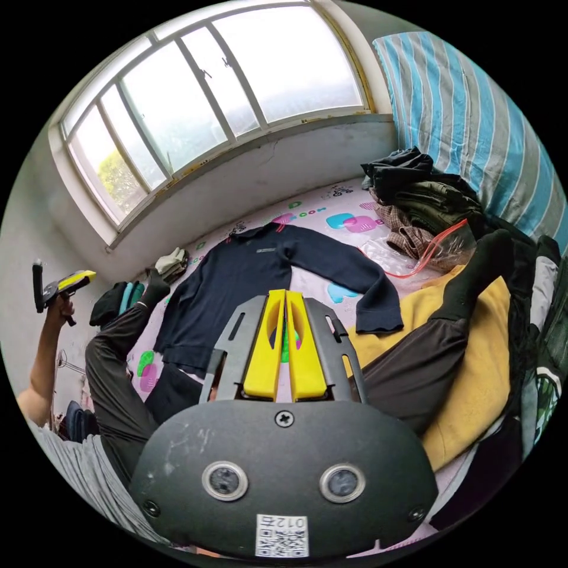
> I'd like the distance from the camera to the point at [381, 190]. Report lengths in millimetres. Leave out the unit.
562
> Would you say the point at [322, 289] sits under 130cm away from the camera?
Yep
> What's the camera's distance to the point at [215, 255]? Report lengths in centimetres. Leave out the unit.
94
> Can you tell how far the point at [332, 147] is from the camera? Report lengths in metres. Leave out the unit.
0.91
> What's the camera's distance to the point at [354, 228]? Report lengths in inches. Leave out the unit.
28
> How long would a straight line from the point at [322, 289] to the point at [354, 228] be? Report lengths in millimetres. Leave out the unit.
377
